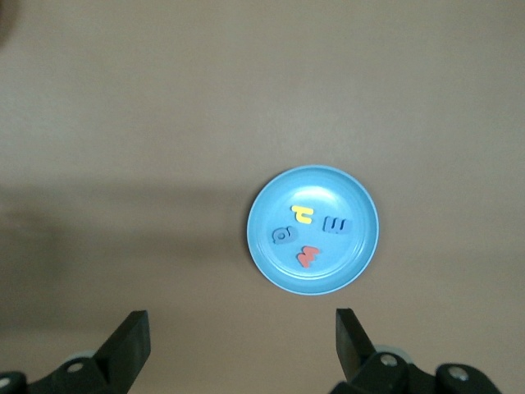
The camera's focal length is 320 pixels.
(1) Can you tell whether the blue plate is broader than 40cm?
a. No
b. Yes
Solution: a. No
(2) Estimate depth: the blue plate.
a. 48.9cm
b. 75.5cm
Solution: a. 48.9cm
